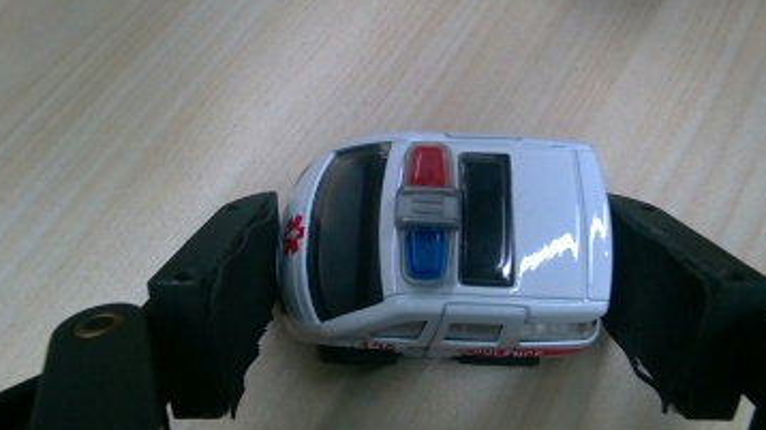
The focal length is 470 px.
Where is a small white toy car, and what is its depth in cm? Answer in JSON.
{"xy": [448, 242], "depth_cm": 7.3}
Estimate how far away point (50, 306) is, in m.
0.11
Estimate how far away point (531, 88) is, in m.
0.12
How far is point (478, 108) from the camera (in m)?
0.12
